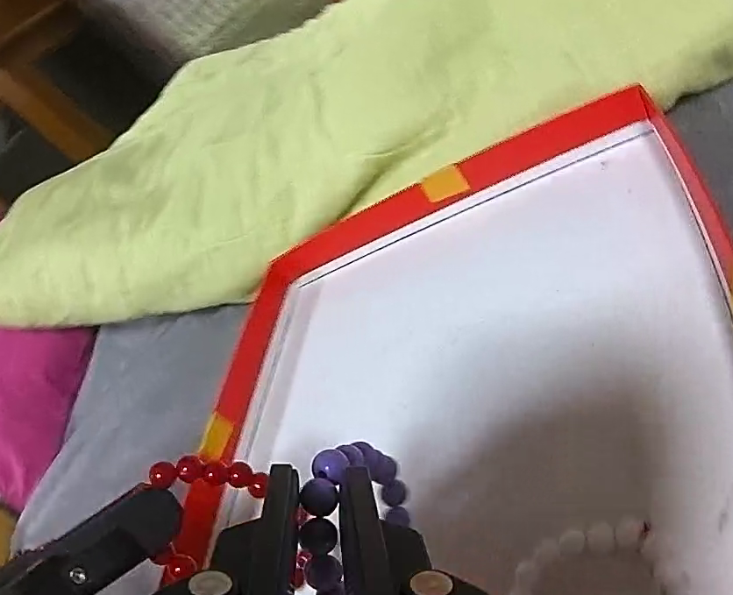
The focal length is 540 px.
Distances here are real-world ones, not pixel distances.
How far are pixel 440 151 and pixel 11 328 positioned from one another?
0.519 meters

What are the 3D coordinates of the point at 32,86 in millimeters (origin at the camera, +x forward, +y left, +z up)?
(770, 579, 391)

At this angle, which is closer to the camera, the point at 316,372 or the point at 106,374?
the point at 316,372

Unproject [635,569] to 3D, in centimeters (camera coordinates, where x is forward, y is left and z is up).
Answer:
(13.7, -8.6, -8.1)

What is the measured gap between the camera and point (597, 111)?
24.9 centimetres

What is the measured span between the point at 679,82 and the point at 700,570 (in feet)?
0.783

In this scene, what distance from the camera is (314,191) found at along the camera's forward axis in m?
0.360

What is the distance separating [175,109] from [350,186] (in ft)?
1.257

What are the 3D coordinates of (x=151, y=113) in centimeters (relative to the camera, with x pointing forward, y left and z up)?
(64.7, 27.9, 25.0)

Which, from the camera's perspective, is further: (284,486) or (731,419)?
(731,419)

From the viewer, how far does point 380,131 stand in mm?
334

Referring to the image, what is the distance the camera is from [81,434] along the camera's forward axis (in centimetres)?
47.7

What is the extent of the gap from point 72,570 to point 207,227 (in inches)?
12.01

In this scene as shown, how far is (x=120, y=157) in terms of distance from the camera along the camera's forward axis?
0.563m

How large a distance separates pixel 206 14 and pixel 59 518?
865mm

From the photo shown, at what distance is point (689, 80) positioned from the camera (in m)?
0.238

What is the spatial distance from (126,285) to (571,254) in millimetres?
353

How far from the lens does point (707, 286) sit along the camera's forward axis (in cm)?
18.0

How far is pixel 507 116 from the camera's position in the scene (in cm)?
29.5

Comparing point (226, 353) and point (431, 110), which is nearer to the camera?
point (431, 110)

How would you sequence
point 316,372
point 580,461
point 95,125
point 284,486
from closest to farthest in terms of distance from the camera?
point 284,486, point 580,461, point 316,372, point 95,125

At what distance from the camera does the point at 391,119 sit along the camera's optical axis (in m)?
0.331

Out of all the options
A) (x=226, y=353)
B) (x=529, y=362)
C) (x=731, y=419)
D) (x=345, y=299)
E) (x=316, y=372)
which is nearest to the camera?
(x=731, y=419)
